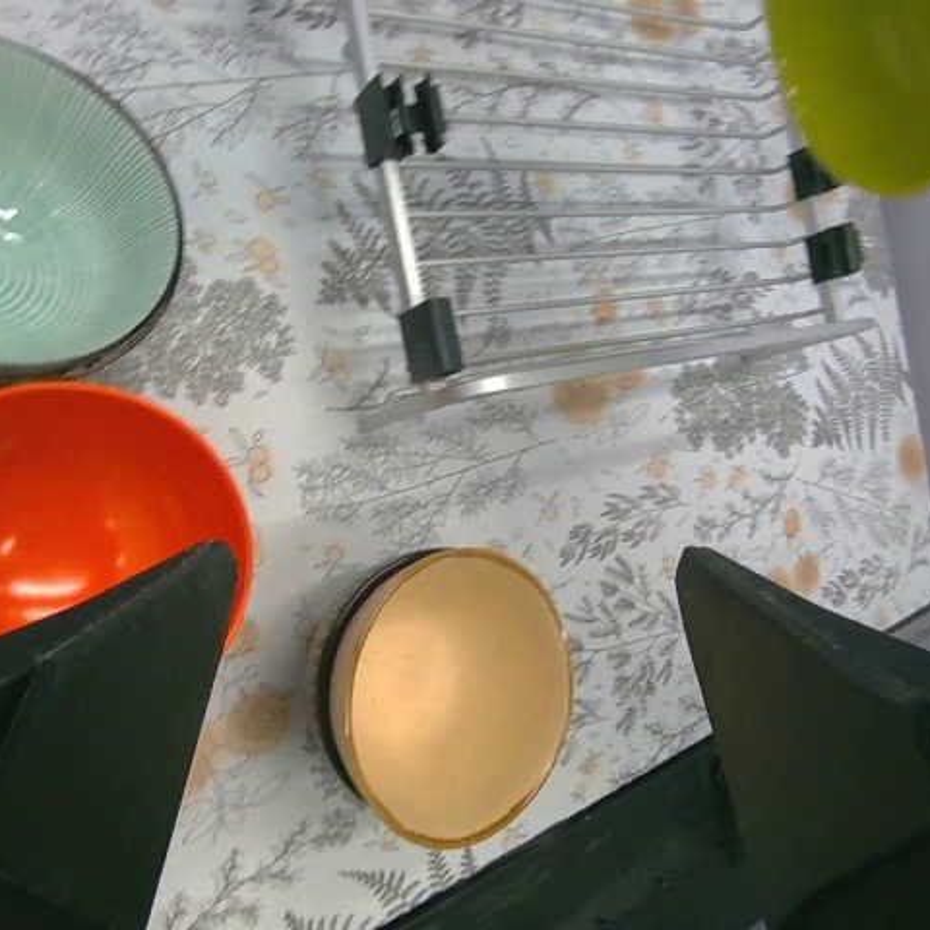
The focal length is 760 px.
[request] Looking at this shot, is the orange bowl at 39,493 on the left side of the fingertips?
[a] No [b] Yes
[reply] b
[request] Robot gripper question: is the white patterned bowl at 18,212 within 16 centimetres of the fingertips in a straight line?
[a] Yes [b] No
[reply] b
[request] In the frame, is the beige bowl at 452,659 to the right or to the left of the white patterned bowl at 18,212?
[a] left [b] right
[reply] b
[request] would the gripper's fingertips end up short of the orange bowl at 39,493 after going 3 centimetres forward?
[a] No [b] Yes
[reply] b
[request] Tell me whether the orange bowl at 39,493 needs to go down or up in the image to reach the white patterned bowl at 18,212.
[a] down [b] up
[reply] b
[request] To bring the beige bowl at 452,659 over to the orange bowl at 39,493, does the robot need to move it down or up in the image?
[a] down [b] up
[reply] b
